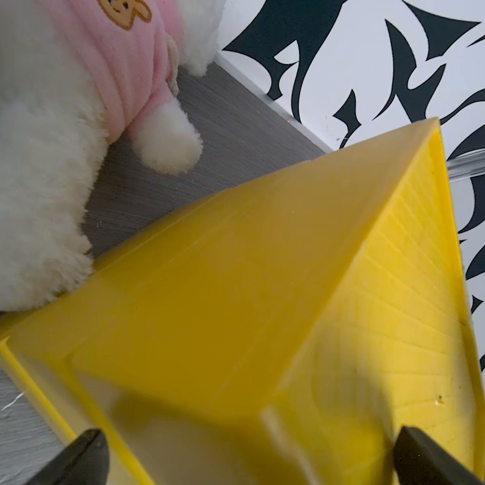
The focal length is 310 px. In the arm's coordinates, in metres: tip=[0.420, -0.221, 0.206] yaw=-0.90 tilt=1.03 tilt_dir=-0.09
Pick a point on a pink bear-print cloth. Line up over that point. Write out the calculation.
Pink bear-print cloth: pixel (117, 33)
Going straight down, the gripper lands at: (245, 447)
Offset right in the image ~ -0.010 m
Offset up in the image ~ 0.196 m
Image right, in the arm's axes = (cos(yaw), sin(yaw)) = (cos(-0.90), sin(-0.90)) = (0.622, -0.783)
Image up, in the arm's axes = (-sin(yaw), cos(yaw)) = (0.783, 0.622)
Move = offset right * image right + offset up * image up = -0.010 * (0.622, -0.783) + 0.196 * (0.783, 0.622) = (0.147, 0.130) m
New position = tip + move = (0.420, -0.221) + (0.147, 0.130) = (0.567, -0.091) m
Distance to move = sqrt(0.147**2 + 0.130**2) = 0.196 m
Lined up already (within 0.02 m)? 0.196 >= 0.02, so no
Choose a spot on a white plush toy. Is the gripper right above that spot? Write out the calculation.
White plush toy: pixel (64, 68)
Going straight down, the gripper lands at: (245, 447)
Offset right in the image ~ -0.033 m
Offset up in the image ~ 0.166 m
Image right, in the arm's axes = (cos(yaw), sin(yaw)) = (cos(-0.90), sin(-0.90)) = (0.622, -0.783)
Image up, in the arm's axes = (-sin(yaw), cos(yaw)) = (0.783, 0.622)
Move = offset right * image right + offset up * image up = -0.033 * (0.622, -0.783) + 0.166 * (0.783, 0.622) = (0.109, 0.129) m
New position = tip + move = (0.420, -0.221) + (0.109, 0.129) = (0.529, -0.092) m
Distance to move = sqrt(0.109**2 + 0.129**2) = 0.169 m
Lined up (within 0.02 m)? 0.169 >= 0.02, so no
